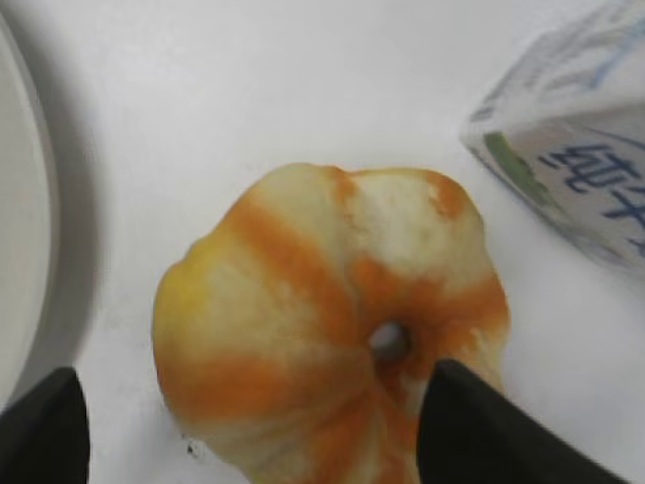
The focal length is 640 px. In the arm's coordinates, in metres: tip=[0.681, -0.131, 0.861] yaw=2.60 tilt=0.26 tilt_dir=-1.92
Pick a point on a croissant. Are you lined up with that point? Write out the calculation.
Croissant: at (326, 338)
Going straight down, the gripper lands at: (260, 380)
Gap right in the picture ≈ 0.016 m
Gap up in the picture ≈ 0.008 m
Picture right, in the arm's axes = (cos(yaw), sin(yaw)) = (cos(2.60), sin(2.60)) = (-0.857, 0.516)
Picture up, in the arm's axes = (-sin(yaw), cos(yaw)) = (-0.516, -0.857)
Move = gap right × picture right + gap up × picture up = 0.016 × (-0.857, 0.516) + 0.008 × (-0.516, -0.857) = (-0.018, 0.001) m
Target = tip + move = (0.681, -0.131) + (-0.018, 0.001) = (0.663, -0.130) m
Distance to move = √((-0.018)² + 0.001²) = 0.018 m
Lined up (within 0.02 m)? 0.018 < 0.02, so yes
